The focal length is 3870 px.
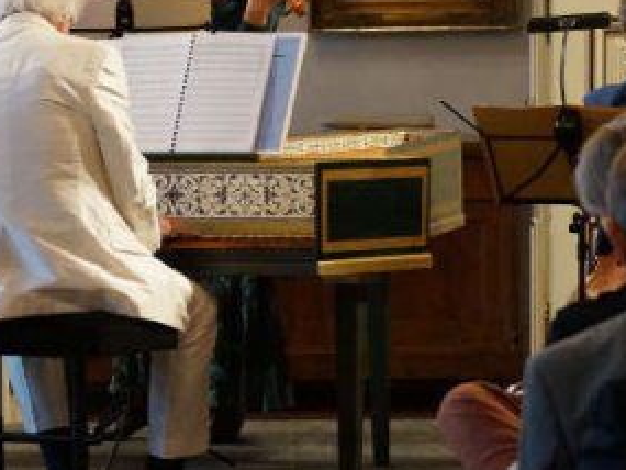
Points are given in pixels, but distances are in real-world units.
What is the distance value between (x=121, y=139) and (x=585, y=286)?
128 cm

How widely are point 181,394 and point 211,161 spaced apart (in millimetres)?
510

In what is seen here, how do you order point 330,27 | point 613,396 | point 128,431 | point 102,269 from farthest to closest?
point 330,27 > point 128,431 > point 102,269 > point 613,396

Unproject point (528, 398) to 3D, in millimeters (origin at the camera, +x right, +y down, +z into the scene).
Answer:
(271, 206, 4891)

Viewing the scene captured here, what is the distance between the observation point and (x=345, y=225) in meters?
8.36

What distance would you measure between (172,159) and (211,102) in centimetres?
16

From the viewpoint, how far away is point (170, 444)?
840cm

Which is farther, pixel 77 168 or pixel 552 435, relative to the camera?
pixel 77 168

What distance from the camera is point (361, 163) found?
8.39m

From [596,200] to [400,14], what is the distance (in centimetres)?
855

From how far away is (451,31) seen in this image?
1407 centimetres

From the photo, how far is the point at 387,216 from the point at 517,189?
0.45 m

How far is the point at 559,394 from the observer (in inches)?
191

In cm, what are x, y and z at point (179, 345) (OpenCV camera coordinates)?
(-29, 24, 835)

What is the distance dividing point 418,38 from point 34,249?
6557mm

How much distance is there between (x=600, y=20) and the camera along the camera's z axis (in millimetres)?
9288

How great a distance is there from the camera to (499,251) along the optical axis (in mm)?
12781

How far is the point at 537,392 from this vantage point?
488 cm

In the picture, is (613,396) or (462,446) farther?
(462,446)

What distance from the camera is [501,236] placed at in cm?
1281

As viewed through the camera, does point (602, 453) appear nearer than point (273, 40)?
Yes

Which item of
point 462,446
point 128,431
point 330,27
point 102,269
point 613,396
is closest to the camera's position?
point 613,396

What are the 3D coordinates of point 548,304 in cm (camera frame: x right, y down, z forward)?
(70, 21, 1165)
